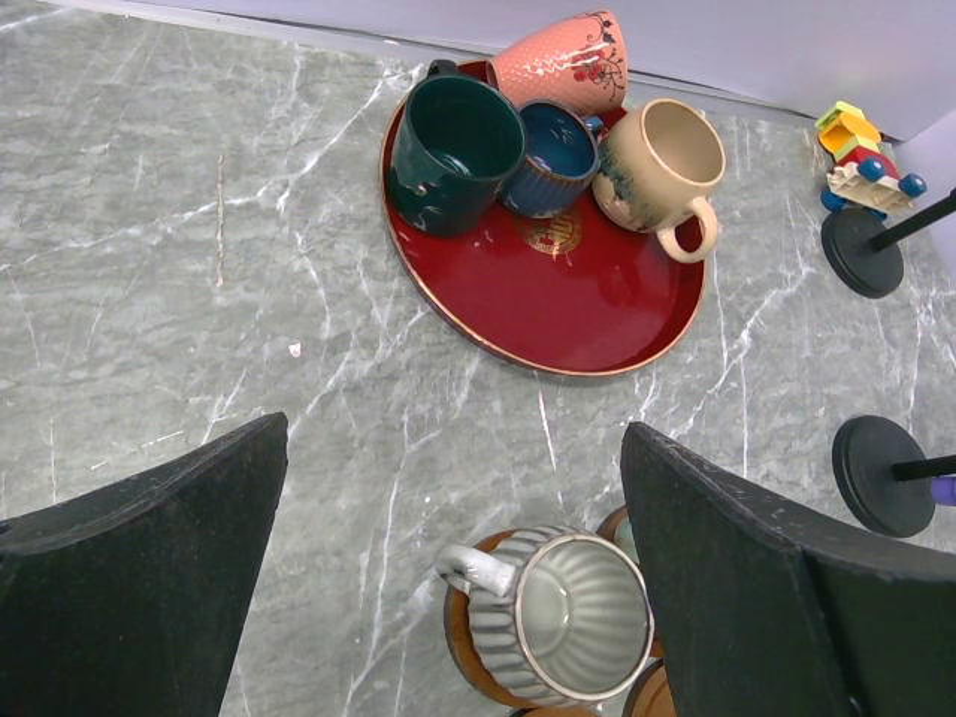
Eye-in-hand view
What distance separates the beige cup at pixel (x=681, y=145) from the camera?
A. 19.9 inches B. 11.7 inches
A
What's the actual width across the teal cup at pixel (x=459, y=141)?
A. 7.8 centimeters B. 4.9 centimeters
A
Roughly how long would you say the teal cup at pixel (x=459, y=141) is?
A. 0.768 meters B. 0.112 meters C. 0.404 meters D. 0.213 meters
B
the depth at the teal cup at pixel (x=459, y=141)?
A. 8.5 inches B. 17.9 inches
B
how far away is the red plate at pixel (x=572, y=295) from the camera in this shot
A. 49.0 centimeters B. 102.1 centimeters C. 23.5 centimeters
A
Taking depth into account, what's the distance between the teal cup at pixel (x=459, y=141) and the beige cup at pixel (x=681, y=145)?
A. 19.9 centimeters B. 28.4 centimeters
A
